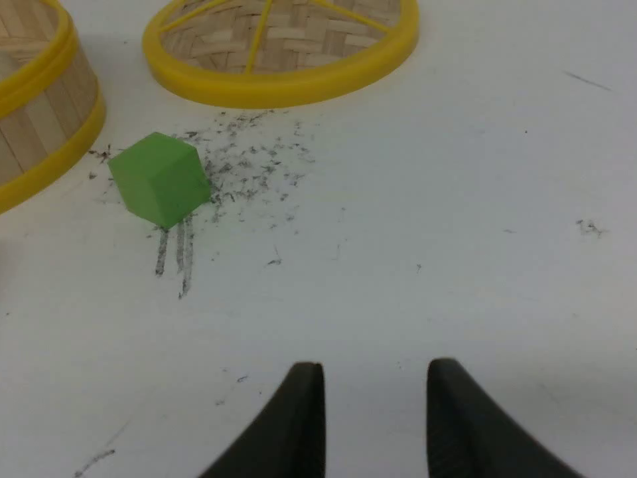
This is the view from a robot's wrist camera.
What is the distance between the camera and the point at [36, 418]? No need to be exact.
25cm.
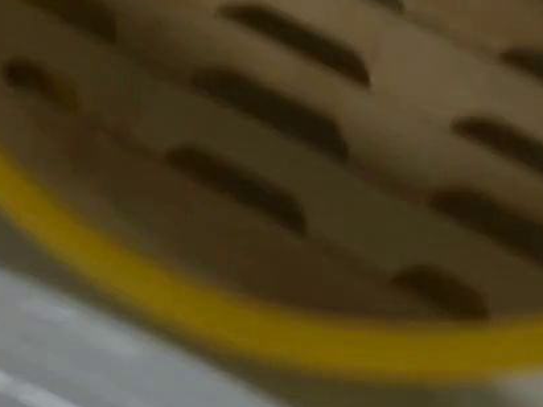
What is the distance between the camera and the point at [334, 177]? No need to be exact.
23cm.
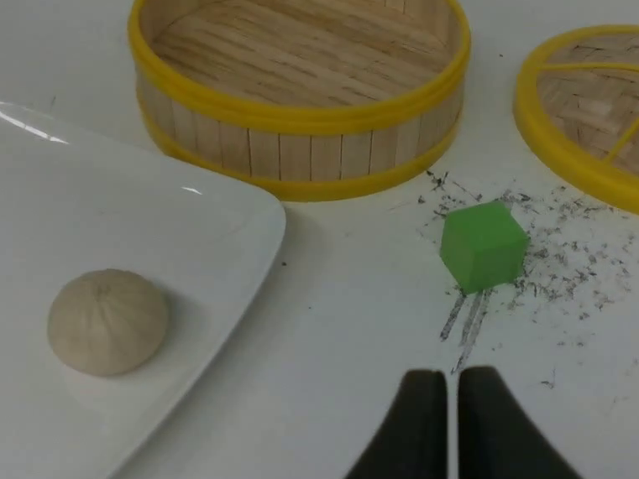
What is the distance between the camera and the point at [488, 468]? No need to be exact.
8cm.
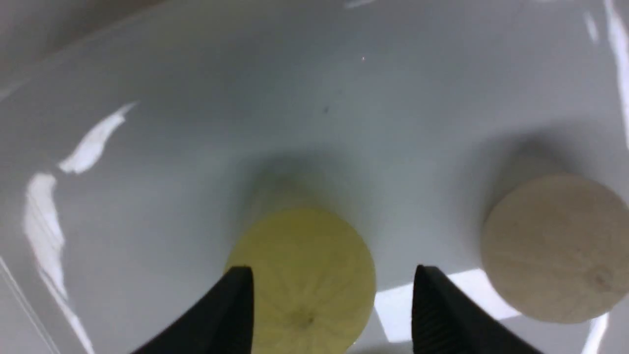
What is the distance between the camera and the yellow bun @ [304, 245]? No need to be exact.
13cm.
